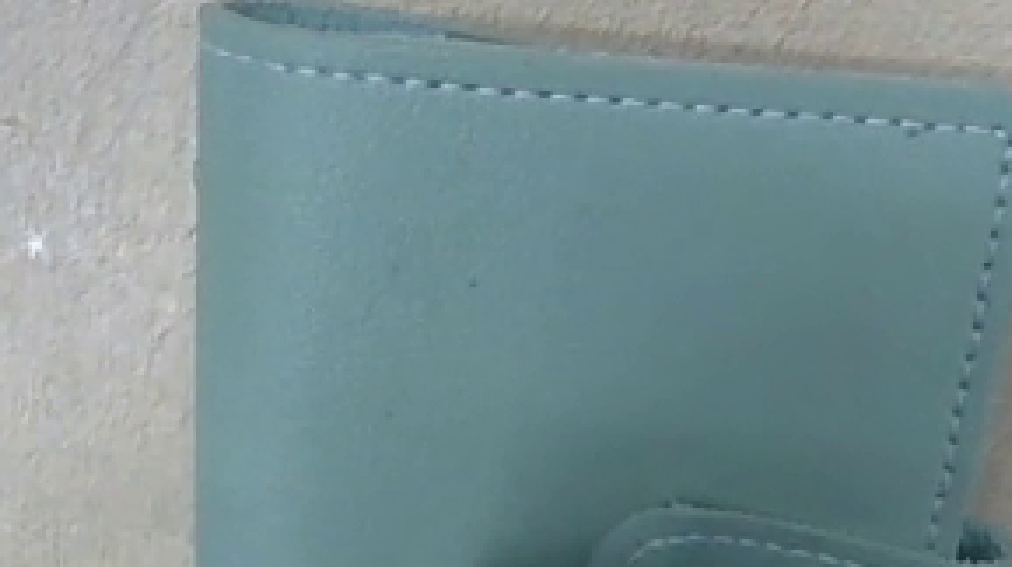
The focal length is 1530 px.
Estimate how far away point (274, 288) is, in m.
0.14
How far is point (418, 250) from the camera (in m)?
0.14
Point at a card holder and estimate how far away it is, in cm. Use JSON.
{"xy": [611, 285], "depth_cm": 14.4}
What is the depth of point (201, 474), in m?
0.16
